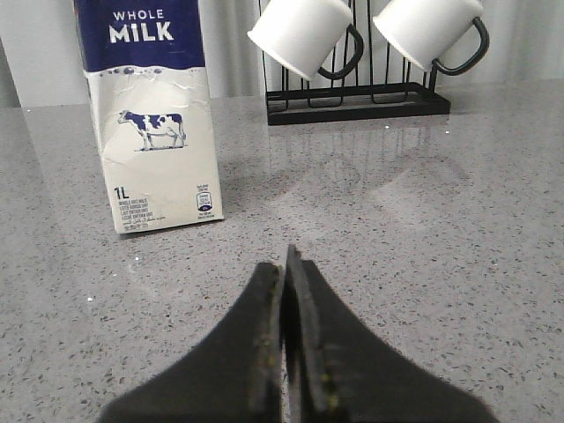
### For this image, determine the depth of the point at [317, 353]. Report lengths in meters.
Roughly 0.067 m.

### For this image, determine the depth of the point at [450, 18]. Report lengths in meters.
Roughly 0.464 m.

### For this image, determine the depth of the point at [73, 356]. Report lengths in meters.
Roughly 0.209 m.

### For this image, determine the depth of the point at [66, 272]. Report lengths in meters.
Roughly 0.272 m.

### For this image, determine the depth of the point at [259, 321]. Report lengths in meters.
Roughly 0.077 m.

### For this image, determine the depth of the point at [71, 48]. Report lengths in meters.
Roughly 0.657 m.

